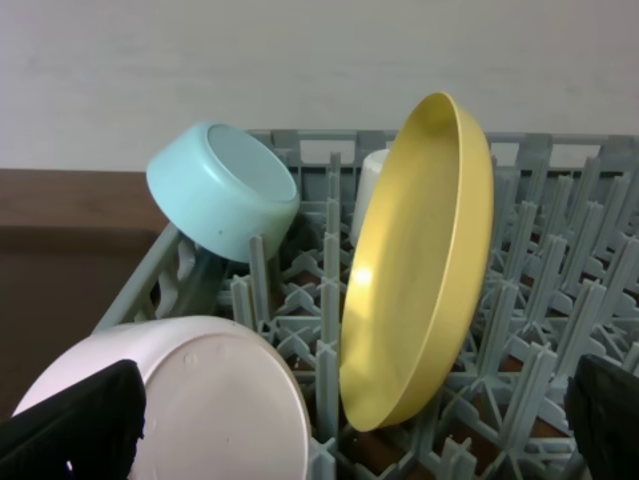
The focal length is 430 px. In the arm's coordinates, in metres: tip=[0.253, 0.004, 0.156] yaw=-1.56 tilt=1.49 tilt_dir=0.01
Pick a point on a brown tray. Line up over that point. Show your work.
Brown tray: pixel (25, 282)
Spot straight below the gripper: below the picture
Offset right in the picture ~ -0.296 m
Offset up in the picture ~ 0.251 m
Picture right, in the arm's axes = (cos(yaw), sin(yaw)) = (cos(-1.56), sin(-1.56)) = (0.011, -1.000)
Picture up, in the arm's axes = (-sin(yaw), cos(yaw)) = (1.000, 0.011)
Move = offset right * picture right + offset up * picture up = -0.296 * (0.011, -1.000) + 0.251 * (1.000, 0.011) = (0.248, 0.299) m
Target = tip + move = (0.253, 0.004) + (0.248, 0.299) = (0.501, 0.303) m
Distance to move = sqrt(0.248**2 + 0.299**2) = 0.388 m
Lined up before moving (within 0.02 m)? 0.388 >= 0.02, so no
